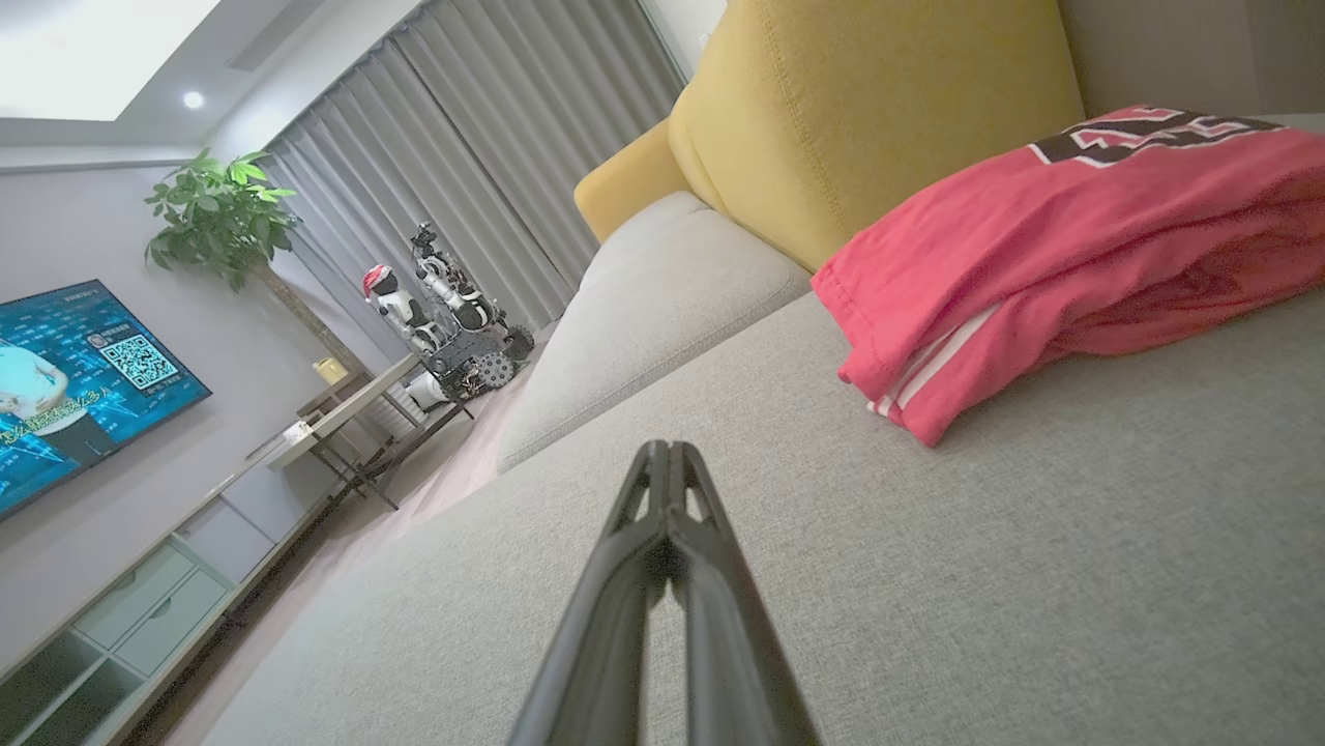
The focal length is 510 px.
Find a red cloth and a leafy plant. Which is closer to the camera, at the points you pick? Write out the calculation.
Red cloth: pixel (1129, 231), depth ≈ 19.3 cm
Leafy plant: pixel (223, 213), depth ≈ 272.7 cm
Compare the depths: 19.3 < 272.7
Answer: red cloth
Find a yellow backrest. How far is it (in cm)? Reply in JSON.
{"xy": [853, 96], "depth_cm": 52.3}
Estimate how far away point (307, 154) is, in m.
3.375
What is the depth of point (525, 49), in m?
3.154
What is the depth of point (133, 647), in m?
1.615
